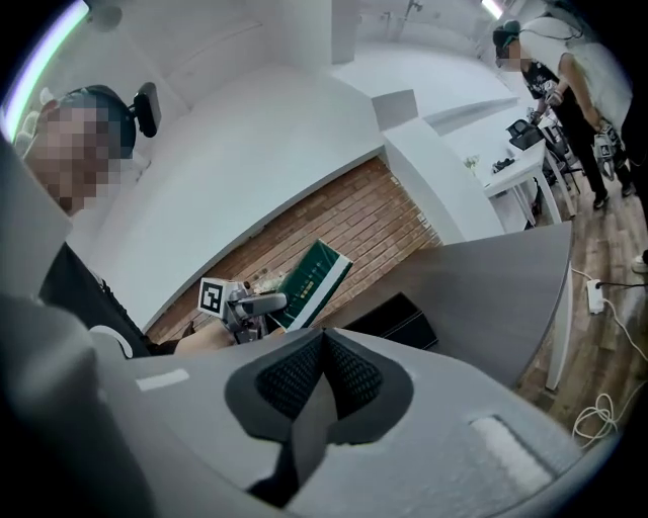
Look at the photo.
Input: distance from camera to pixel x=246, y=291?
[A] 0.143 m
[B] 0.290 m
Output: [B] 0.290 m
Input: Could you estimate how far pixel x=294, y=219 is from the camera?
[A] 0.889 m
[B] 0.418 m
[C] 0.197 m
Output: [A] 0.889 m
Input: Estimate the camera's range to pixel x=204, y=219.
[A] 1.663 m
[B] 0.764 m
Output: [B] 0.764 m
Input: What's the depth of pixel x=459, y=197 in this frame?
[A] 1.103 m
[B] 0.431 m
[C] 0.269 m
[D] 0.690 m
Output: [D] 0.690 m
